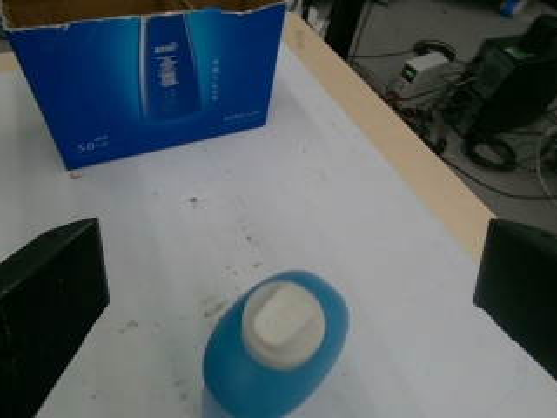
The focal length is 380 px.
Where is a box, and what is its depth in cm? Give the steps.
Location: (148, 70)
Opposite edges: (30, 84), (272, 84)
Apparent span = 272 - 30 = 242 px
True span ~ 24.5 cm
Depth = focal length * true span / apparent span = 380 * 24.5 / 242 = 38.5 cm
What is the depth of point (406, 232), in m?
0.411
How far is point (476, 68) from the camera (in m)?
1.469
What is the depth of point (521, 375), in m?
0.329
